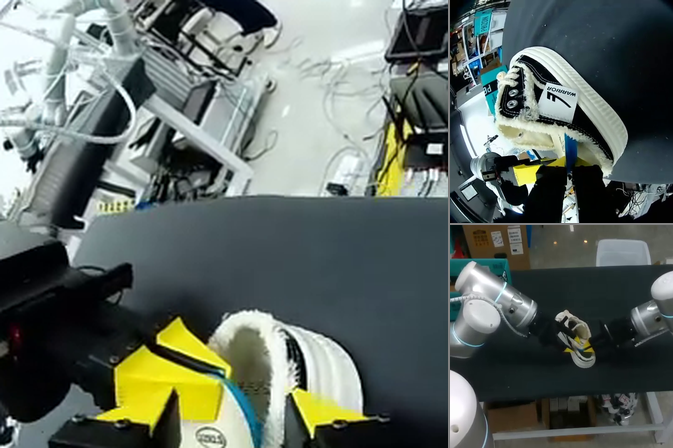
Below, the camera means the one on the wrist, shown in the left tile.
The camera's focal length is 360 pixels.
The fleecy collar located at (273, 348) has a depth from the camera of 0.14 meters.
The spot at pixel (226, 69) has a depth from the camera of 2.09 meters.
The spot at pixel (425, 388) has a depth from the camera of 0.12 meters.
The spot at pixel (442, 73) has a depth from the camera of 0.70 meters.
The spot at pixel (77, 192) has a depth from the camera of 1.15 meters.
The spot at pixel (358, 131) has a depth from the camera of 1.31 meters.
